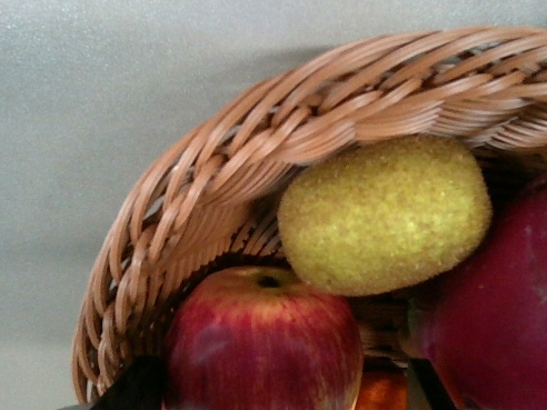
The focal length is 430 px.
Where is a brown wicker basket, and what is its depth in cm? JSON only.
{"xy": [287, 128], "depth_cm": 10.7}
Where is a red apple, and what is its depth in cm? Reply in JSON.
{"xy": [259, 367], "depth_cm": 12.5}
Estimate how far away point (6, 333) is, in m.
0.209
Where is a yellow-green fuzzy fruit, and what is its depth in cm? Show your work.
Pixel: (385, 215)
Edges: (282, 244), (487, 189)
Size in pixels = sqrt((487 - 282)**2 + (244 - 189)**2) = 212 px
Real size ~ 6.1 cm
Distance from the camera = focal length * real size / size in pixels = 430 * 6.1 / 212 = 12.4 cm
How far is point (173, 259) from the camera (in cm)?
13.8
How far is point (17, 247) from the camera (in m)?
0.191
